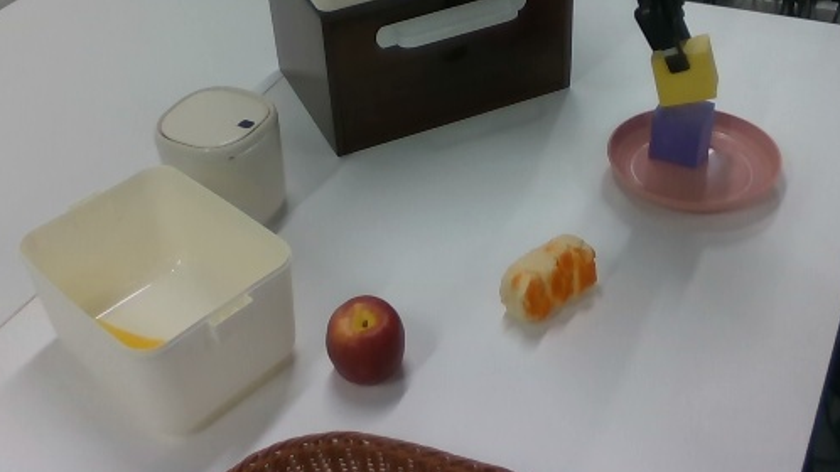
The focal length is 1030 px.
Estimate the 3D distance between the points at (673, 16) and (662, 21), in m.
0.04
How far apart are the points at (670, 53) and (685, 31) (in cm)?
6.1
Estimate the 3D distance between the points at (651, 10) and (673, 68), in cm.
9.4
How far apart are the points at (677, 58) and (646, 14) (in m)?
0.08
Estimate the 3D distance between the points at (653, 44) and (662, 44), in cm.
0.9
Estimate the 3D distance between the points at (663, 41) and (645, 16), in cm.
4.5
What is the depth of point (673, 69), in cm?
118.5
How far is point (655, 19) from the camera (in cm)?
112.8
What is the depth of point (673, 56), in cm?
117.5
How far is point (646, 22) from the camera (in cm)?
113.4
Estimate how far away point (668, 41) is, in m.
1.15
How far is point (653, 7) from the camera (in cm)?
112.4
